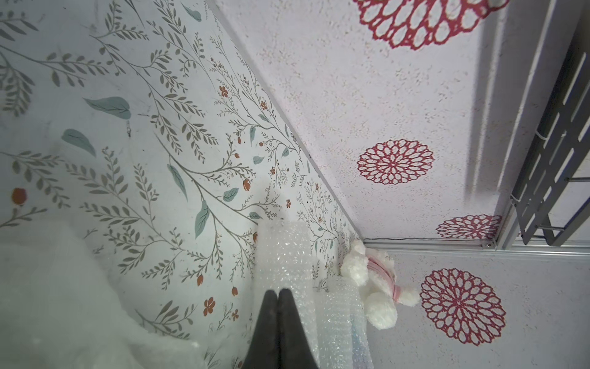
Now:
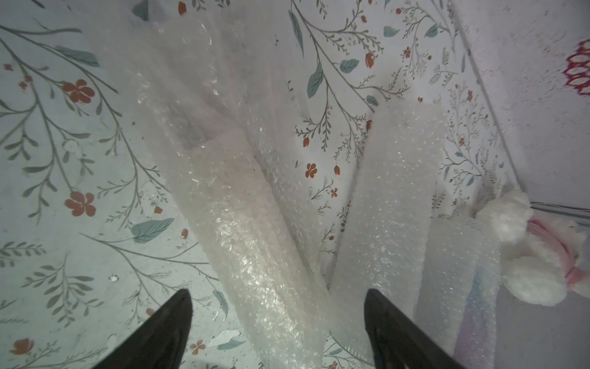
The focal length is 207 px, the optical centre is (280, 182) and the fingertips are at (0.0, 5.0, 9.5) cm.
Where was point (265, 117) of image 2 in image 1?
[150, 276]
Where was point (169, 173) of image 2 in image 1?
out of view
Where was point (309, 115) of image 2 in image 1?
[200, 252]
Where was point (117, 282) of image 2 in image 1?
out of view
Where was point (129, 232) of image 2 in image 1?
out of view
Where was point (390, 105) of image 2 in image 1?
[268, 214]
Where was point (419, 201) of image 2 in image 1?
[306, 296]
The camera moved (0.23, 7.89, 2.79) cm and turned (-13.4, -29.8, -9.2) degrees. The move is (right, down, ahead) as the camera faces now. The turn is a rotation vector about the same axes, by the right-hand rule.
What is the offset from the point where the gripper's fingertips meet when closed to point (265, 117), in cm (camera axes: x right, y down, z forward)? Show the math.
Same point in image 1: (150, 276)
Lens distortion: small, but non-square pixels can throw off triangulation
Depth by eye ≈ 20.5 cm
Right of the camera ≈ -1.6 cm
Down from the camera ≈ -6.1 cm
From the fingertips = (right, down, depth) − fingertips = (-1.6, -6.1, 20.5) − (0.0, 5.0, 9.5) = (-1.6, -11.1, 11.0) cm
Between the fingers? no
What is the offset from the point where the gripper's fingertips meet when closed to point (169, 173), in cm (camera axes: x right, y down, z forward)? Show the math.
Same point in image 1: out of view, so can't triangulate
Depth by eye ≈ 16.8 cm
Right of the camera = (x − centre x) × depth / focal length = (169 − 280) × 16.8 / 207 = -9.0 cm
Down from the camera = (y − centre y) × depth / focal length = (173 − 182) × 16.8 / 207 = -0.7 cm
From the fingertips = (right, down, depth) − fingertips = (-9.0, -0.7, 16.8) − (0.0, 5.0, 9.5) = (-9.0, -5.7, 7.3) cm
Between the fingers? no
